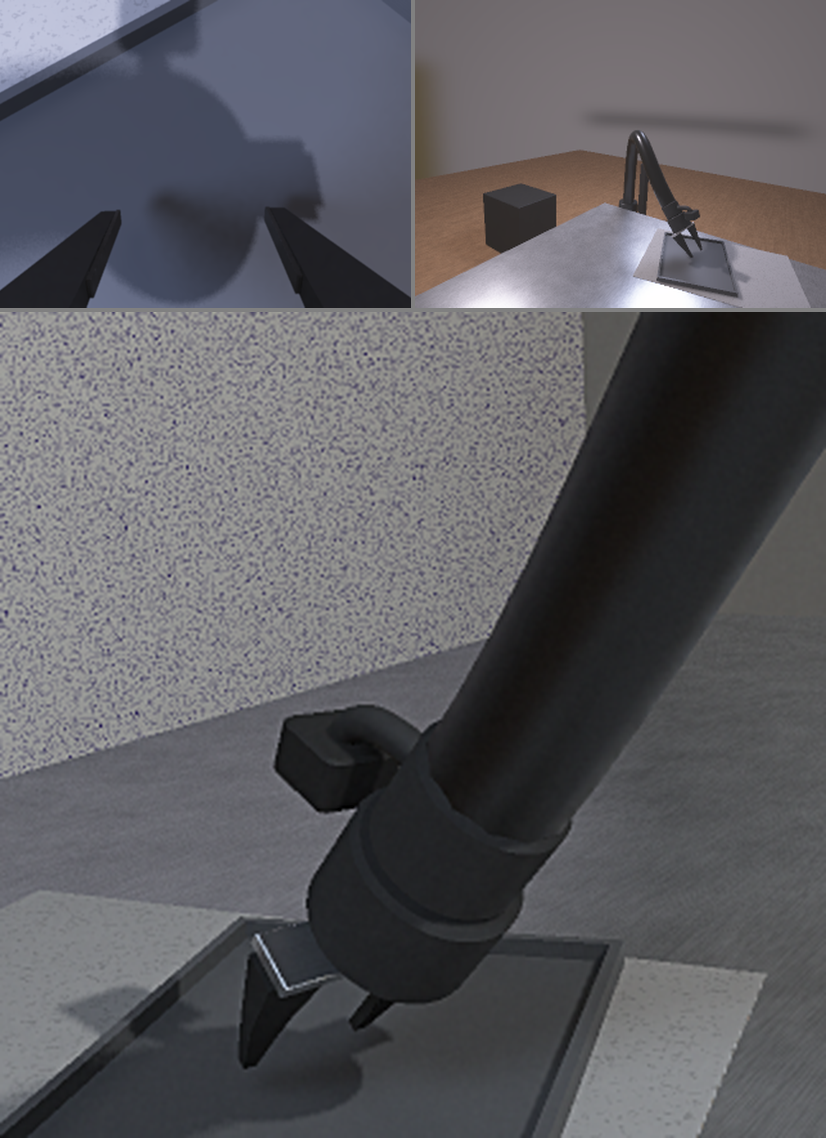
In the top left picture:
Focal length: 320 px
Between the spot at (8, 41) and the tray at (212, 156), the one closer to the camera is the tray at (212, 156).
The depth of the spot at (148, 156) is 135 mm.
The distance between the lens and the spot at (123, 197) is 128 mm.
